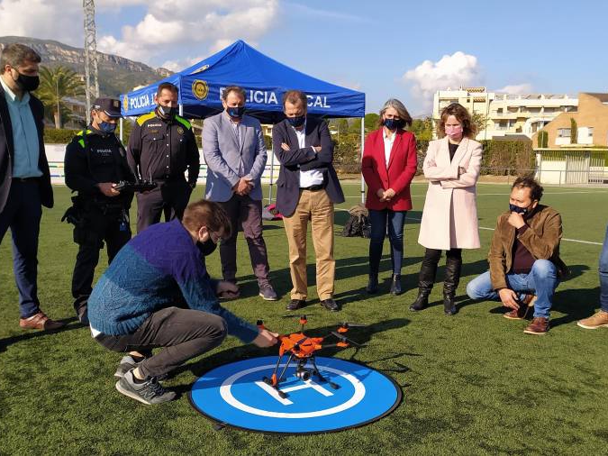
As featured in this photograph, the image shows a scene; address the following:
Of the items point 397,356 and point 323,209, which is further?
point 323,209

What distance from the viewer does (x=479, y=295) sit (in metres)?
5.42

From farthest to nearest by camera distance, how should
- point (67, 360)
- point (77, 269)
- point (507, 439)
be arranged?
point (77, 269), point (67, 360), point (507, 439)

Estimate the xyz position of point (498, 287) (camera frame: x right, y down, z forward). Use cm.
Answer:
(175, 54, 517)

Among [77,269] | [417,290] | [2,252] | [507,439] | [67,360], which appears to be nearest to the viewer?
[507,439]

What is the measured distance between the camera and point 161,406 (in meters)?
3.40

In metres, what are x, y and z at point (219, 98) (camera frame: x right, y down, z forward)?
(-1.49, -2.28, 10.20)

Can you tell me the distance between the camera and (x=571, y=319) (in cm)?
543

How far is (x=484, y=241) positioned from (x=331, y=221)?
17.4 ft

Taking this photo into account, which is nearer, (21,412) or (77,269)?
(21,412)

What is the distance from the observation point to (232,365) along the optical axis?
4.06 meters

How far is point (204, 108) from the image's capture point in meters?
11.7

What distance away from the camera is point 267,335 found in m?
3.30

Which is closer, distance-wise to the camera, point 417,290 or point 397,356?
point 397,356

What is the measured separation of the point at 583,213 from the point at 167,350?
1515 centimetres

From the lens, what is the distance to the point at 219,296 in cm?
355

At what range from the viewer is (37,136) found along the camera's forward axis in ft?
15.4

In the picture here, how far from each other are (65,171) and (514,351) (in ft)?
13.4

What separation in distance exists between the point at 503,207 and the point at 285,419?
49.9 ft

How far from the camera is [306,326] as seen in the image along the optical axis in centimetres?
510

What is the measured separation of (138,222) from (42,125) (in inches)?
59.9

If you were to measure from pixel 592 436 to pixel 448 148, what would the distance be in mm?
3132

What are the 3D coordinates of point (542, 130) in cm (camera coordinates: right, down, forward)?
(2894, -1185, 6981)
